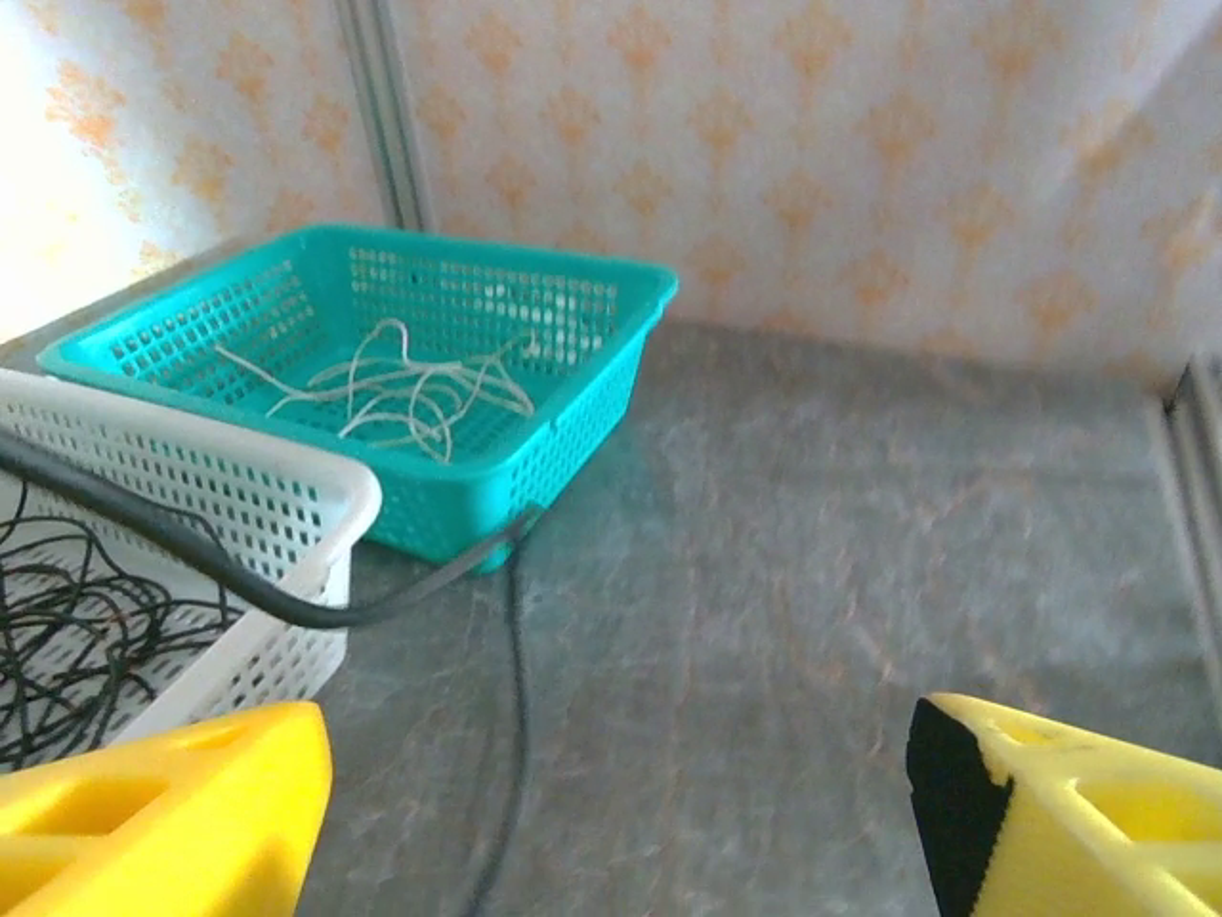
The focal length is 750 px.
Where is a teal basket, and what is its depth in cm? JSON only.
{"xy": [291, 304], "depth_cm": 62.6}
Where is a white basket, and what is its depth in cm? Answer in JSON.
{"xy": [291, 507], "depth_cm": 37.4}
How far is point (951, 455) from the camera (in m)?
0.504
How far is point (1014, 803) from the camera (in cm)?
6.9
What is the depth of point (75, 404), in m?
0.422
